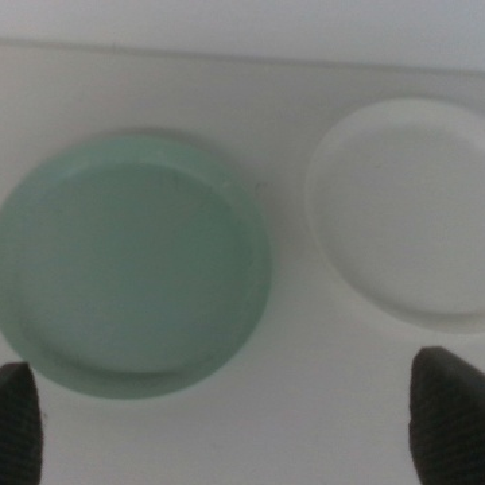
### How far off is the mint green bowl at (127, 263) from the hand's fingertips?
31.2 centimetres

